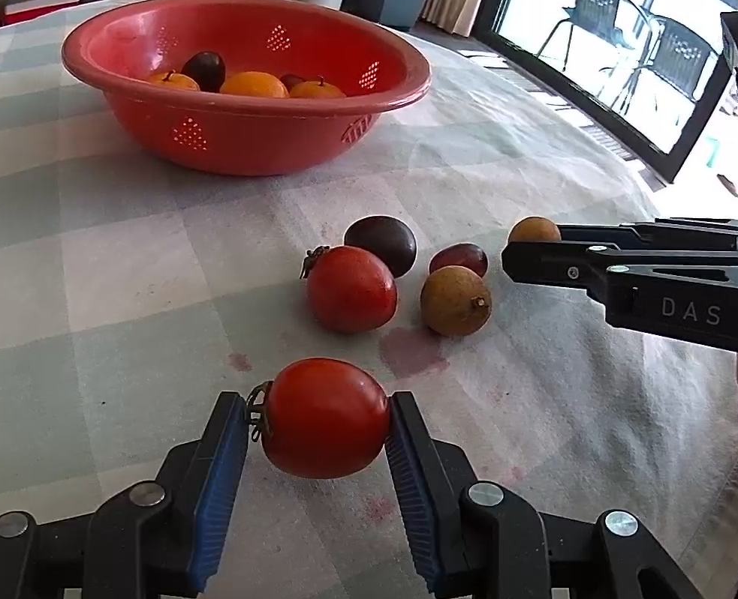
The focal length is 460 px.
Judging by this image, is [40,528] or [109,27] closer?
[40,528]

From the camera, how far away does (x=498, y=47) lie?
2370mm

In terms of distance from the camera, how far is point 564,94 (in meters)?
2.139

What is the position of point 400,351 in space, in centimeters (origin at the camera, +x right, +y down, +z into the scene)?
(1.2, 1.9, 17.2)

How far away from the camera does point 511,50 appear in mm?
2317

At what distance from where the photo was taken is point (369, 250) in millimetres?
177

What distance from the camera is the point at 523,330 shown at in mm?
196

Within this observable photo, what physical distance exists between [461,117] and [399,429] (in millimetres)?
292

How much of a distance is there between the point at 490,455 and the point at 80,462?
13.2cm

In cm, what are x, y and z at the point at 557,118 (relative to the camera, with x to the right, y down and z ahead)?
(18.8, -17.3, 40.4)

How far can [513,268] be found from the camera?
0.200m

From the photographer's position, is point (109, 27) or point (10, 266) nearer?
point (10, 266)

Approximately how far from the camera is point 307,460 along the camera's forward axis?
0.345 feet

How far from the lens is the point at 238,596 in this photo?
0.333ft

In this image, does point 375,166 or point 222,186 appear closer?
point 222,186

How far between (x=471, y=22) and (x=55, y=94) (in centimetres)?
265.2

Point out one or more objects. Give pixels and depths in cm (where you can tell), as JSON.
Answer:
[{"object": "small reddish fruit", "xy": [459, 260]}, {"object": "dark plum", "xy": [382, 244], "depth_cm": 17.7}, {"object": "red tomato", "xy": [326, 417], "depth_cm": 10.3}, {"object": "tan fruit", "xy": [534, 230], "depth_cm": 20.4}]

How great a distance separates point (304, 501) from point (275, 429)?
0.036m
